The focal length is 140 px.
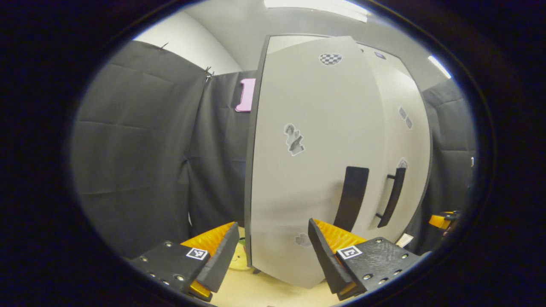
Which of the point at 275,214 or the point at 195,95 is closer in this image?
the point at 275,214

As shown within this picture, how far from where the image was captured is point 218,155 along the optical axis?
0.893 metres

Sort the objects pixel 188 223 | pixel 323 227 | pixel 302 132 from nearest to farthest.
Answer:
pixel 323 227, pixel 302 132, pixel 188 223

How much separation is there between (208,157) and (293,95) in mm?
808

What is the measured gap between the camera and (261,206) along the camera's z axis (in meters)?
0.315

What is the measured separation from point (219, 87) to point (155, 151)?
0.747 m

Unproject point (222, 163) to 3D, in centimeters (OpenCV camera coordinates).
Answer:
(-34.8, 6.7, 88.7)

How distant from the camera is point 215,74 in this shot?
97.4 centimetres

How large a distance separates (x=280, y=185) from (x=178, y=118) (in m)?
0.902

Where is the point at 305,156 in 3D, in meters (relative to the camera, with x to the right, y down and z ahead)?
(0.067, 0.003, 0.272)

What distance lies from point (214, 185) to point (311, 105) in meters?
0.878

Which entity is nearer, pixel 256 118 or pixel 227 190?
pixel 256 118

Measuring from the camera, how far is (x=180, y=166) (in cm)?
79.6

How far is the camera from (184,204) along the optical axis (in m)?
0.772

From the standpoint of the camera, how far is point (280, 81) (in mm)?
294

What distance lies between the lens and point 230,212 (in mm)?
879

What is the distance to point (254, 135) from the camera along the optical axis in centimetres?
32.3

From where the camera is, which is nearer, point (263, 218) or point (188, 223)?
point (263, 218)

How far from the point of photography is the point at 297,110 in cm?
27.7

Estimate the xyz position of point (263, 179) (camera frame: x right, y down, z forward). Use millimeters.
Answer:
(-21, 63, 312)

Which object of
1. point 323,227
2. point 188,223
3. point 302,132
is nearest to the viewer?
point 323,227

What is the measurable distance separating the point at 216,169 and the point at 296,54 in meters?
0.878

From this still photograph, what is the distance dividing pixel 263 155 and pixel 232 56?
2542 millimetres
